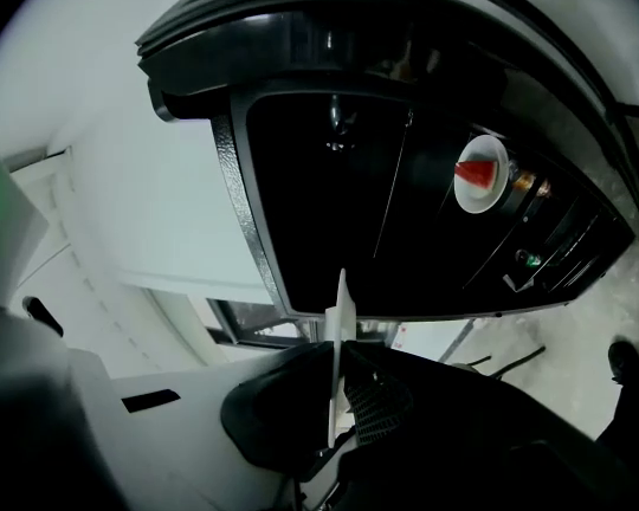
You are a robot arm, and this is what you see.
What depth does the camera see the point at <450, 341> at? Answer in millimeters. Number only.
986
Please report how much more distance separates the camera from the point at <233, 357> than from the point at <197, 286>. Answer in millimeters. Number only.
903
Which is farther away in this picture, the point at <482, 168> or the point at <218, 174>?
point at <218, 174>
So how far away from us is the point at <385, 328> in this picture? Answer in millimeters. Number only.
1458
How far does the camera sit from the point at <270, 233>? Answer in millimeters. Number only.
195
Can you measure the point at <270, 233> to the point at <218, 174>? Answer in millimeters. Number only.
546
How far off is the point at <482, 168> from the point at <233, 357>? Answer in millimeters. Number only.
2345
